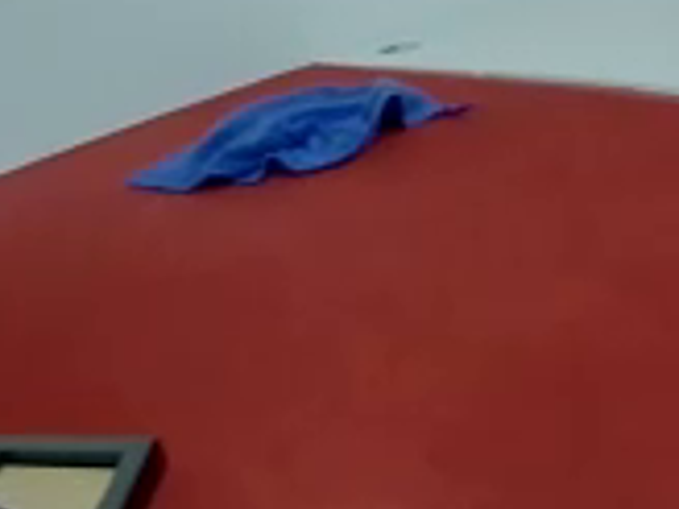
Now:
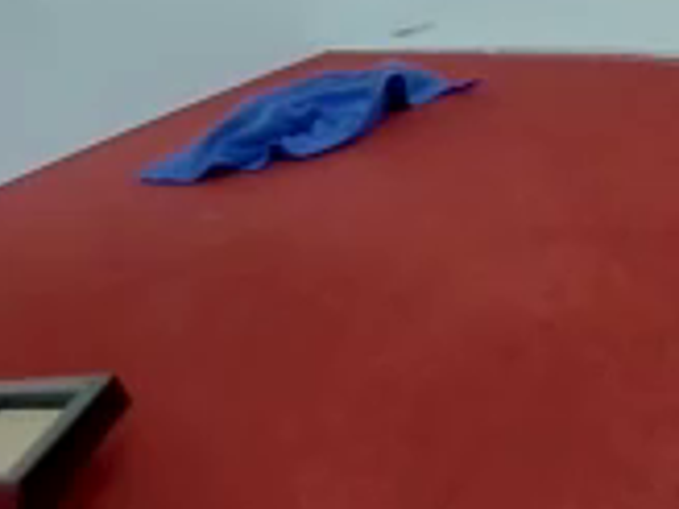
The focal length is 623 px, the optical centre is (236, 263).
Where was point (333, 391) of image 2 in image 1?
[349, 418]
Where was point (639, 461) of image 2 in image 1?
[647, 495]
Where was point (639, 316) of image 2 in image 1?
[641, 354]
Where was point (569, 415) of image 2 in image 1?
[579, 449]
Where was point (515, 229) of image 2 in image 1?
[517, 261]
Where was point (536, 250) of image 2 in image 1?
[538, 283]
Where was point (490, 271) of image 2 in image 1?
[495, 302]
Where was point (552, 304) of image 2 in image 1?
[557, 338]
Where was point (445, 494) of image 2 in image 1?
out of view
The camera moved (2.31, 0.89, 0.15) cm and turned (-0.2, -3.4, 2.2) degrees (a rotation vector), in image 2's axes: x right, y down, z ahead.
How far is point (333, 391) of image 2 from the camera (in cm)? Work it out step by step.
In image 1: (349, 418)
Lens distortion: small
Without the rotation = (349, 418) rotated by (0.2, 3.4, -2.2) degrees = (393, 412)
Parallax in x = 393 − 333 = 60 px
Pixels from centre = 393 − 236 = 157 px
Depth = (focal length × move right − pixels from centre × move ahead) / parallax = (623 × 2.31 − 157 × 0.15) / 60 = (1439.13 − 23.55) / 60 = 1415.58 / 60 = 23.6 cm
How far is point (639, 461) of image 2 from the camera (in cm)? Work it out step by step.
In image 1: (647, 495)
Lens distortion: too large to triangulate
Estimated depth ≈ 15.8 cm
